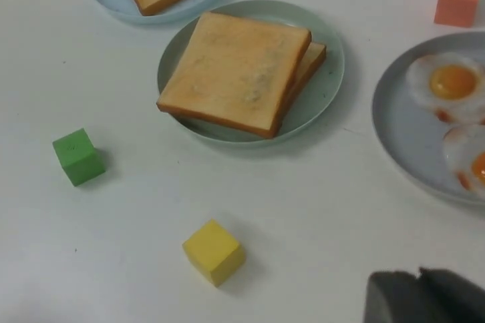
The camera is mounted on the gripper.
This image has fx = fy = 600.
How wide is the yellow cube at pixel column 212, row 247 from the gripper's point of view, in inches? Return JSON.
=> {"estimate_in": 2}
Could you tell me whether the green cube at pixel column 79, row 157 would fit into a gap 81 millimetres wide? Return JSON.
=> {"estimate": true}
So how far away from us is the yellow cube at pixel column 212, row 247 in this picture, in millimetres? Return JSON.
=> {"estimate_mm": 495}
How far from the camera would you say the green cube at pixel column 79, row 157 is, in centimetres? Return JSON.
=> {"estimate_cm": 57}
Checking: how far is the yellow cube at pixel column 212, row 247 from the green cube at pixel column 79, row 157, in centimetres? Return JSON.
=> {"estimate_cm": 16}
